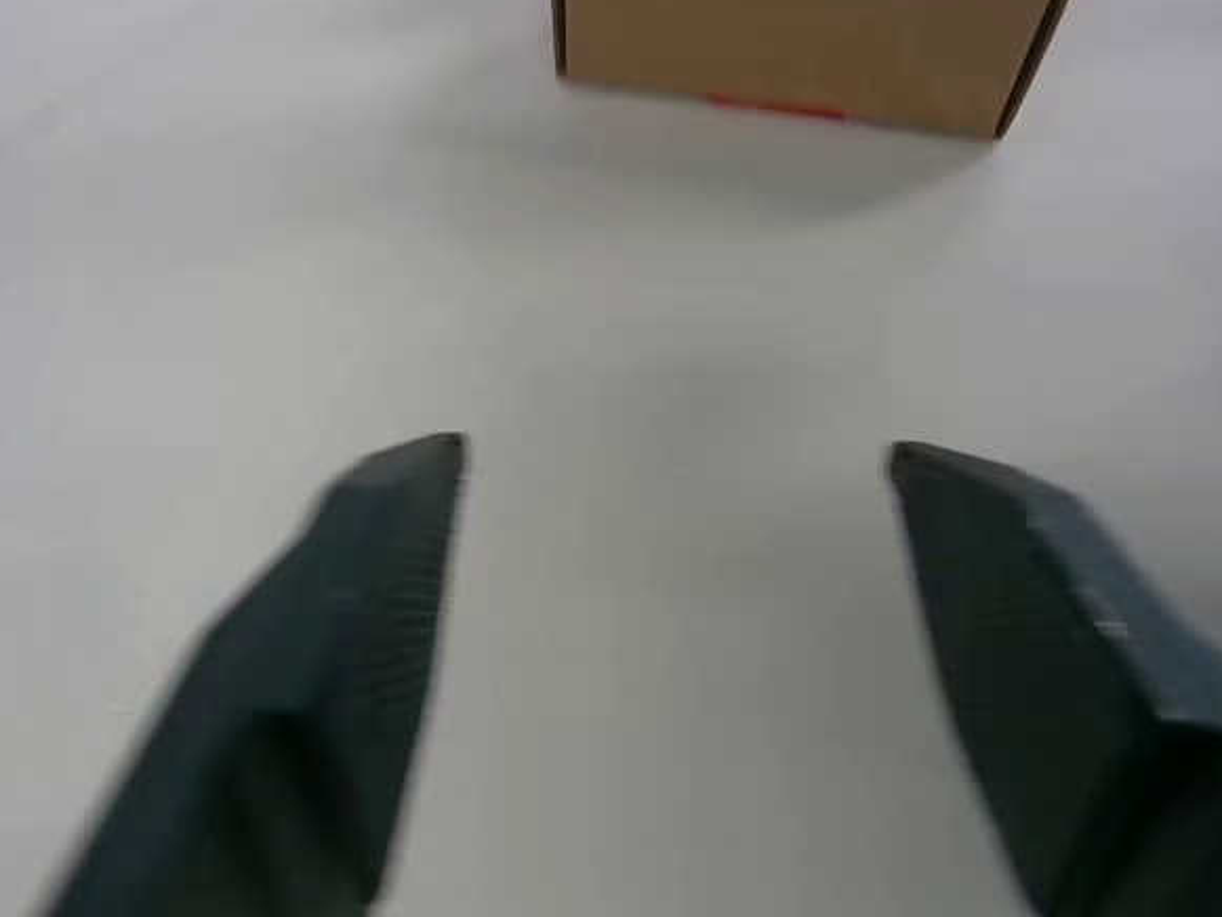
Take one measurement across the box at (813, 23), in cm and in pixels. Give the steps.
Actual size ≈ 15.1 cm
Endpoints: (554, 23), (1056, 23)
Size in the image = 1056 - 554 = 502 px
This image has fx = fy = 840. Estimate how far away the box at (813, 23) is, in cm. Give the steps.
Depth = focal length * actual size / size in the image = 840 * 15.1 / 502 = 25.3 cm
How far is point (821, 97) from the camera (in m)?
0.266
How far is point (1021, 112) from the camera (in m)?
0.268
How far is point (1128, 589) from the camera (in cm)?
6.4
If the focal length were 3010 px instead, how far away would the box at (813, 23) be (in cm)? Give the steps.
Depth = focal length * actual size / size in the image = 3010 * 15.1 / 502 = 90.5 cm
